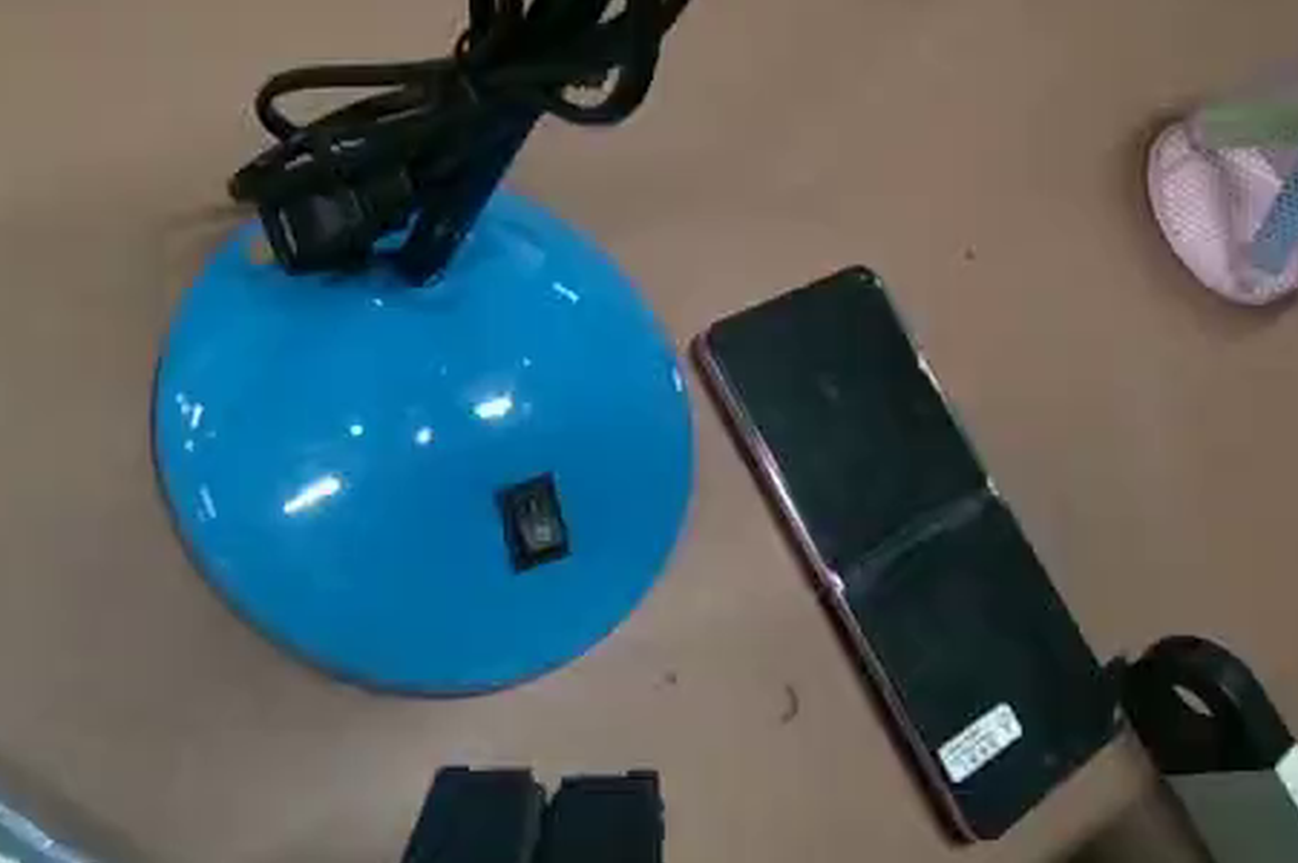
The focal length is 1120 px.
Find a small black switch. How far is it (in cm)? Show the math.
Pixel: (528, 524)
Edge pixels: (523, 480), (543, 561)
Size in pixels = sqrt((543 - 523)^2 + (561 - 480)^2) = 83 px
Actual size: about 1.9 cm
Distance = focal length * actual size / size in pixels = 1120 * 1.9 / 83 = 25.6 cm
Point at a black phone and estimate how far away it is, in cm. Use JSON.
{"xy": [896, 542], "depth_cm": 33.3}
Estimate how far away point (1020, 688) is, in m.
0.334
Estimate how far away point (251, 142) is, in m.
0.296
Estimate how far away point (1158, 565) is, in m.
0.380
